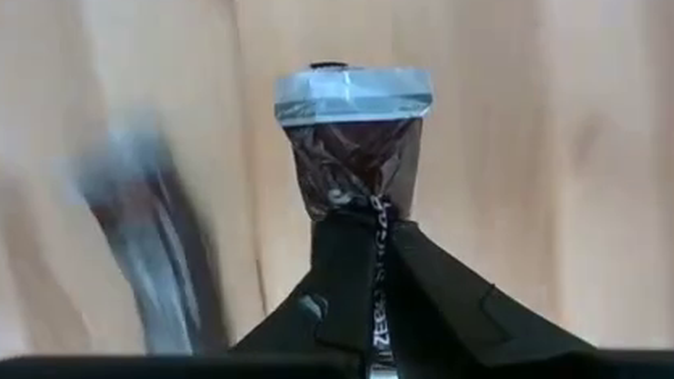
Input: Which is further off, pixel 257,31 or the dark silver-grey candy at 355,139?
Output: pixel 257,31
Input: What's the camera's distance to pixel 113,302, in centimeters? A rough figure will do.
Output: 17 cm
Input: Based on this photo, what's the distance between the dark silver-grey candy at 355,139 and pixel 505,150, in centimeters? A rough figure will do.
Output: 8 cm
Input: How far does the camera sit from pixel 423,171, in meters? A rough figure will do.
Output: 0.16 m
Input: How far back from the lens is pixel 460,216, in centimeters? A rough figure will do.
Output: 16 cm
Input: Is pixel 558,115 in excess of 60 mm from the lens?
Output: yep
